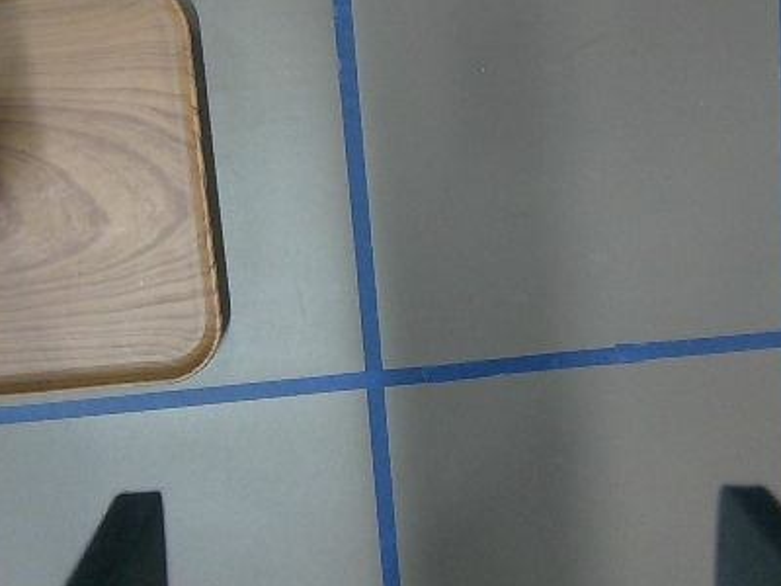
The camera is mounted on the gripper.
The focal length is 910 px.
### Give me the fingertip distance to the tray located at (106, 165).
Approx. 37.4 cm.

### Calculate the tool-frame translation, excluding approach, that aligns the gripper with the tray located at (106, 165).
Left 15.6 cm, up 3.1 cm.

